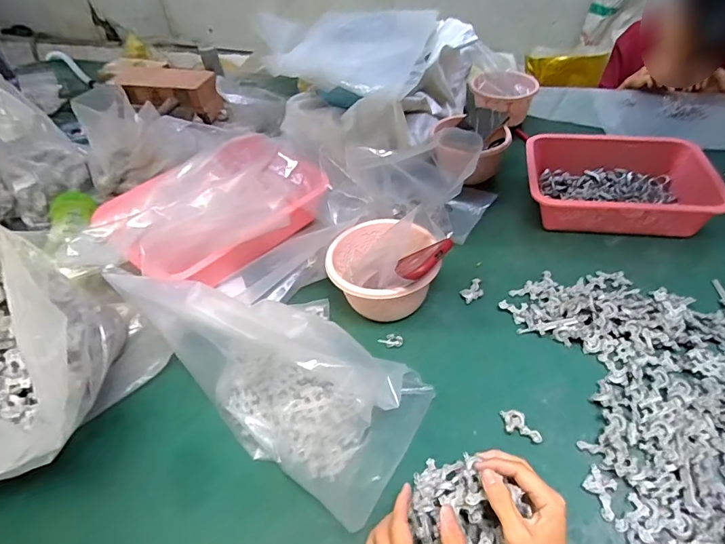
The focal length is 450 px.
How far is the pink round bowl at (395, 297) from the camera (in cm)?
62.8
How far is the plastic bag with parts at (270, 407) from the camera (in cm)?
51.4
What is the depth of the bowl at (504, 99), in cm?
101.7
